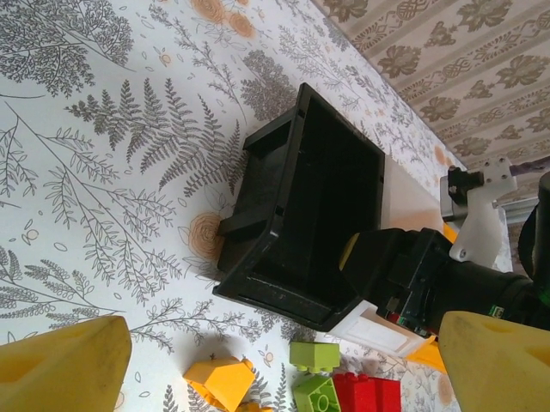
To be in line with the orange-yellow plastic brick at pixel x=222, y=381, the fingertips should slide 40 mm left.
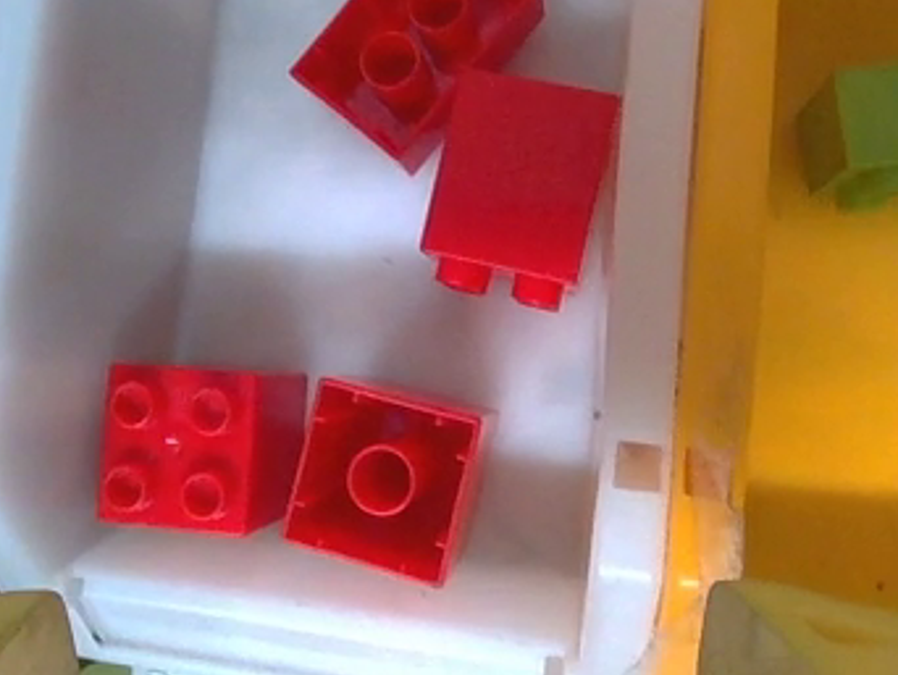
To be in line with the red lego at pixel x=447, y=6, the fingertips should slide 15 mm right.
